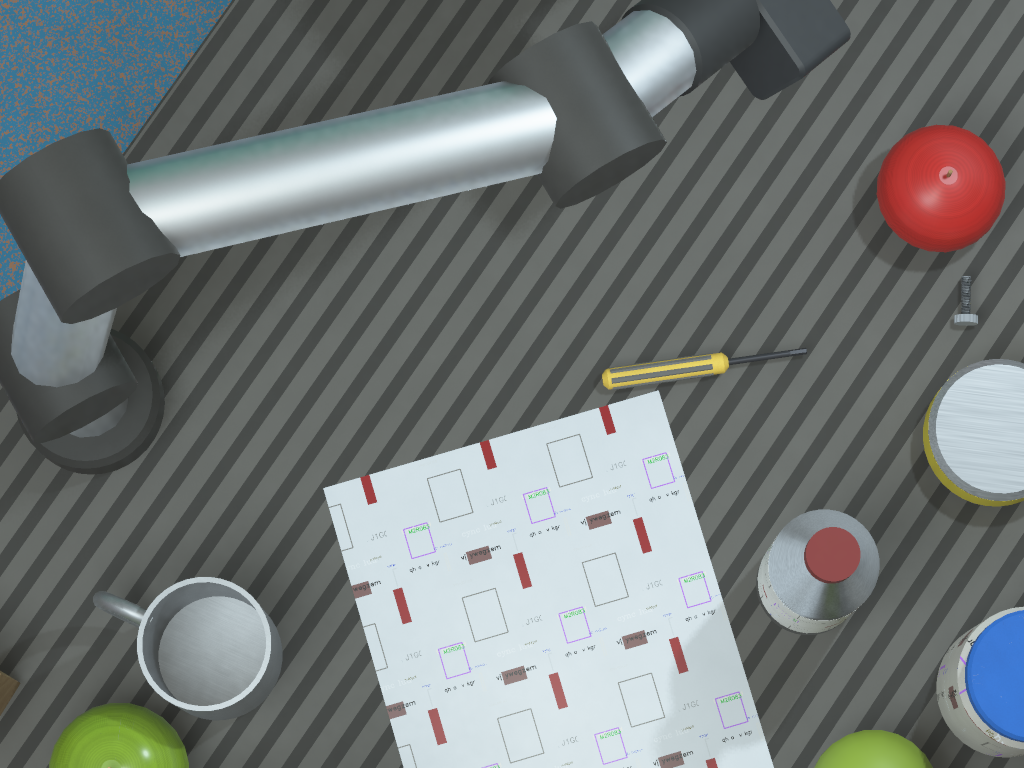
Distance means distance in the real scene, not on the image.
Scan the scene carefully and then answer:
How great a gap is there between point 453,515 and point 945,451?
0.967 ft

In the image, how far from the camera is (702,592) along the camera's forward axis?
6.466 feet

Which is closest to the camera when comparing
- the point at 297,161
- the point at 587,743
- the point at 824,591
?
the point at 297,161

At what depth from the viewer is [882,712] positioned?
196.0cm

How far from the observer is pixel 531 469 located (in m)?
1.983

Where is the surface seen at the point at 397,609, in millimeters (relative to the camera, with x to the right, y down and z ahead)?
(-68, 134, 1970)

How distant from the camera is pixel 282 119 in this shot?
2.018 m

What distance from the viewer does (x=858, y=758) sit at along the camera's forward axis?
1.892m

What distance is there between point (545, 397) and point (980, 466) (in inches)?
10.34

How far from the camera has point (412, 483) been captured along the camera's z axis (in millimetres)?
1982

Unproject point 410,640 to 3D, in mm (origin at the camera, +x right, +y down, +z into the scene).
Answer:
(-60, 153, 1967)

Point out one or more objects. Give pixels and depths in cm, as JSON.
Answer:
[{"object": "mug", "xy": [204, 646], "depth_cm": 196.3}, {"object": "screwdriver", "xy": [681, 368], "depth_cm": 197.9}]

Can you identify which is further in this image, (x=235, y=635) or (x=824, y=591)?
(x=235, y=635)

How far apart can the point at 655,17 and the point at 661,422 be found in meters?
0.350

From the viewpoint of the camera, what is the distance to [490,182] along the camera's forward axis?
1662 mm

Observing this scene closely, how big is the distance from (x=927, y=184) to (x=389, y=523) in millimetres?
377

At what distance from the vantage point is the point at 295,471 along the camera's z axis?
1.983 m

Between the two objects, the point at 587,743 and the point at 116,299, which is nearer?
the point at 116,299
